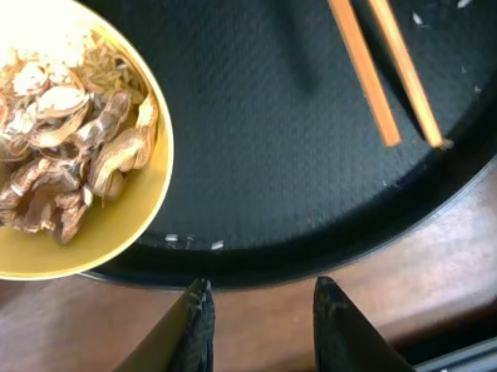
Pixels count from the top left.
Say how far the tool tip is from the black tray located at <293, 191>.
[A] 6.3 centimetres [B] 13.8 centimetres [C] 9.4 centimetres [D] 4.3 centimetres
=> [B] 13.8 centimetres
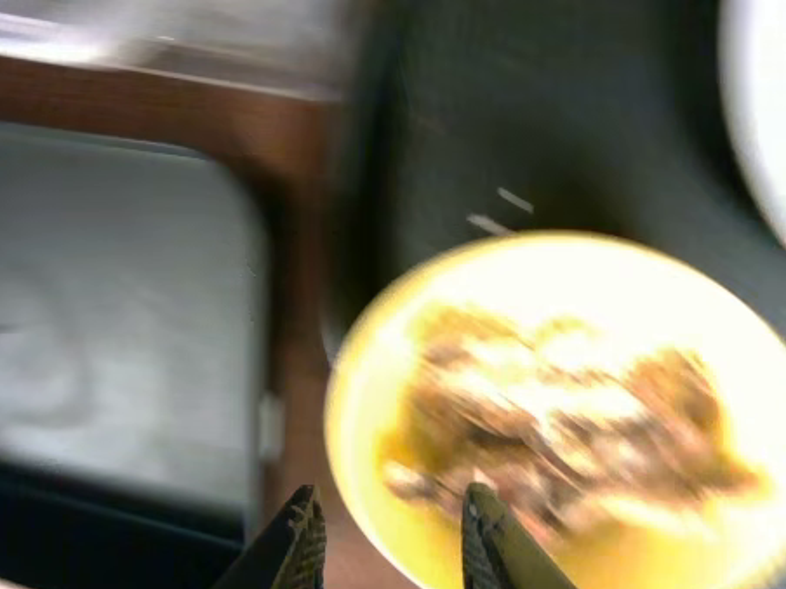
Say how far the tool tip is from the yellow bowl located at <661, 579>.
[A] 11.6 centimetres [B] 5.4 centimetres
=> [A] 11.6 centimetres
